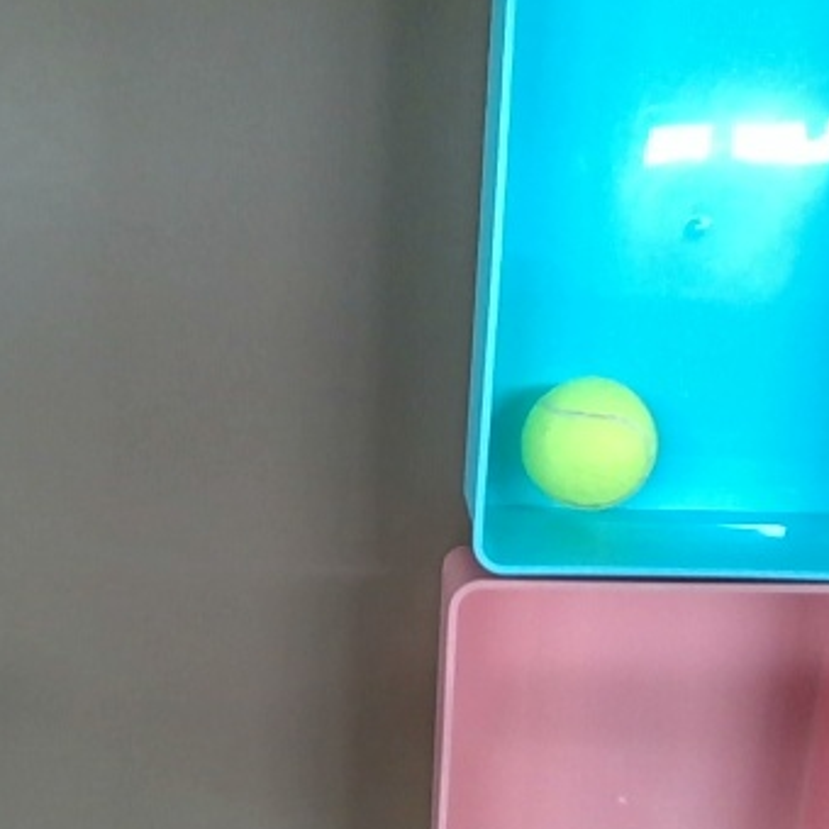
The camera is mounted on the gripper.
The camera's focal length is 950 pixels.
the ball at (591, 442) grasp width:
6.6 centimeters
